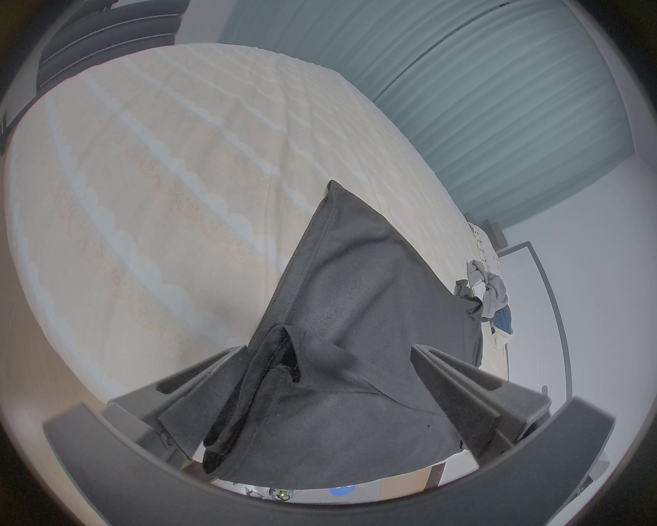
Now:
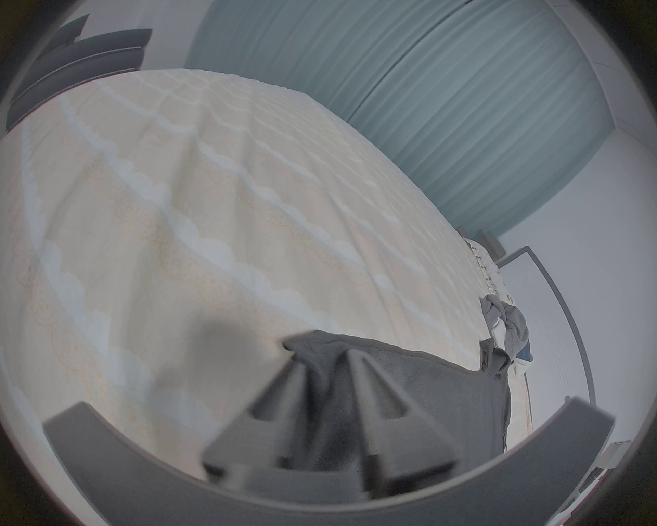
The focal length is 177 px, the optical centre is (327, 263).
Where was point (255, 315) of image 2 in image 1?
[323, 181]
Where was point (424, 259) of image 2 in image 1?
[414, 205]
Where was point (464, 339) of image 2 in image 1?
[440, 267]
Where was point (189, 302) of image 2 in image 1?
[299, 168]
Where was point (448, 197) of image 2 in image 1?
[459, 182]
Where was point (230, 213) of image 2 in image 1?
[310, 145]
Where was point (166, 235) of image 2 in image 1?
[287, 145]
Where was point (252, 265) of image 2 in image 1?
[321, 166]
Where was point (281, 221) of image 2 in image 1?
[331, 155]
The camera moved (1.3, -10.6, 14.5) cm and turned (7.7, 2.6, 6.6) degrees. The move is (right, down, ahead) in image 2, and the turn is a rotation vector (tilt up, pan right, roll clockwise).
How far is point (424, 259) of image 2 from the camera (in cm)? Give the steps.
In image 1: (414, 205)
Lens distortion: too large to triangulate
Depth by eye ~ 30.0 cm
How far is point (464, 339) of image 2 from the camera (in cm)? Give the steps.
In image 1: (440, 267)
Lens distortion: too large to triangulate
Depth by eye ~ 24.9 cm
